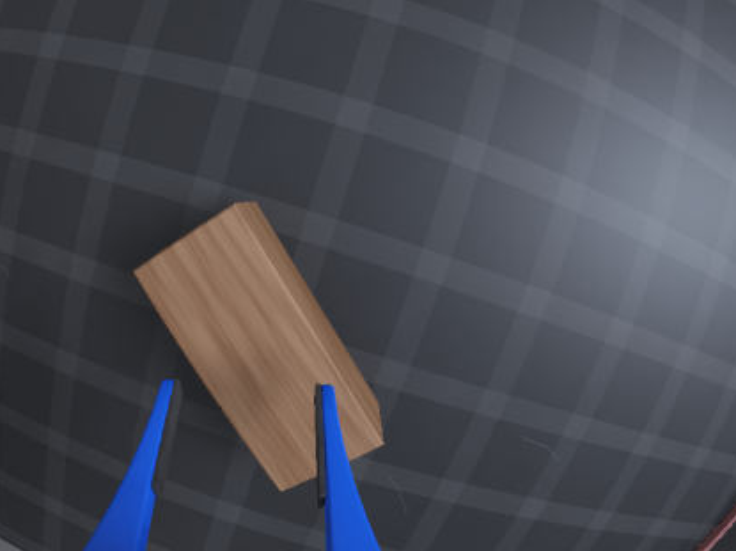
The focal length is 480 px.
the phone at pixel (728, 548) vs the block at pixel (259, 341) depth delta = 62mm
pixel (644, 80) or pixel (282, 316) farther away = pixel (644, 80)
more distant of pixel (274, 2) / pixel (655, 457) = pixel (655, 457)
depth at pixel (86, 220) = 168mm
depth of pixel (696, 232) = 180mm
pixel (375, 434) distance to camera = 150mm
